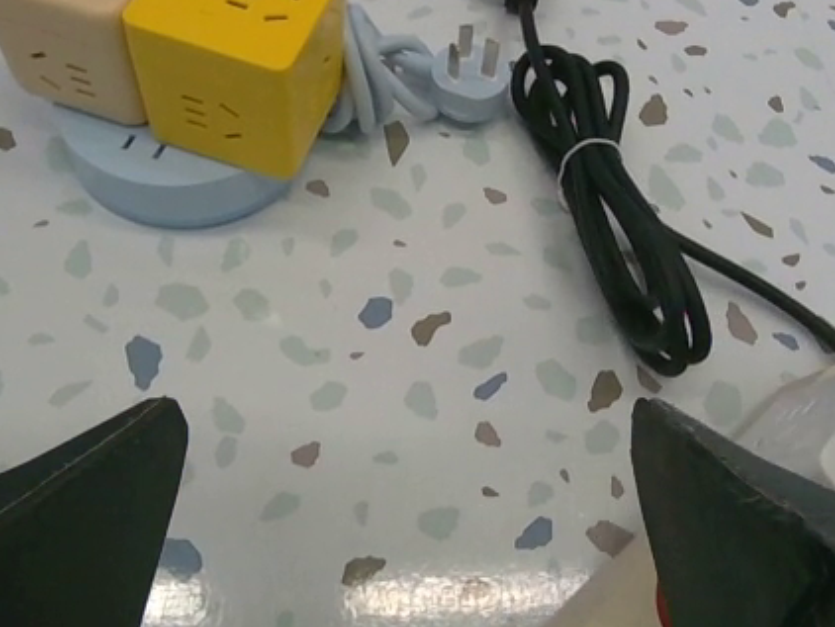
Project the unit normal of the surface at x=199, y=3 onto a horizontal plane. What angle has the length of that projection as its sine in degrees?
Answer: 4
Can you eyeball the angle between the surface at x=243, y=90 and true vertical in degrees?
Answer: 1
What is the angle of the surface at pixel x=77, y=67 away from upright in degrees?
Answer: 1
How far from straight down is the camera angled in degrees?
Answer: 30
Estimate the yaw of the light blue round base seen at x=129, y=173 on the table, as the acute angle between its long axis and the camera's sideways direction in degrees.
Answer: 11
